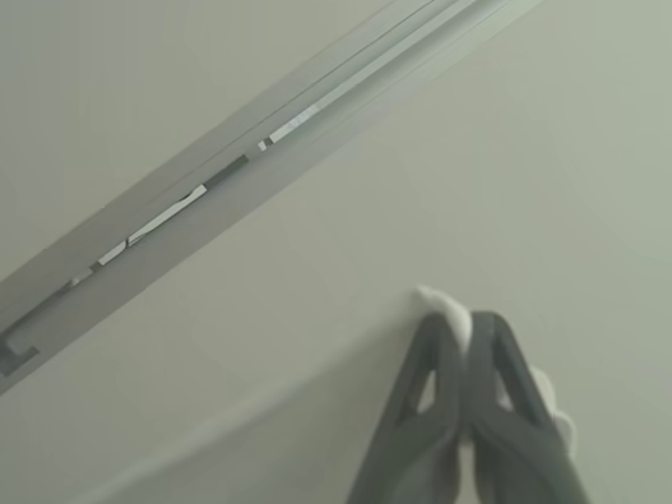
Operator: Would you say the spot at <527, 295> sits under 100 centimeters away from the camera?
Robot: Yes.
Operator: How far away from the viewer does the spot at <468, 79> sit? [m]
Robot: Maybe 0.545 meters.
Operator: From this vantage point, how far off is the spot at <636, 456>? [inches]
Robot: I'd say 30.2 inches.
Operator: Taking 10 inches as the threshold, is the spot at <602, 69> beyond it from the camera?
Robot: Yes.
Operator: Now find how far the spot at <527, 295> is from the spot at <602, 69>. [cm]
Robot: Estimated: 24.2 centimeters.
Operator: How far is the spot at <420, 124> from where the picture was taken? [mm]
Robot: That's 549 millimeters.
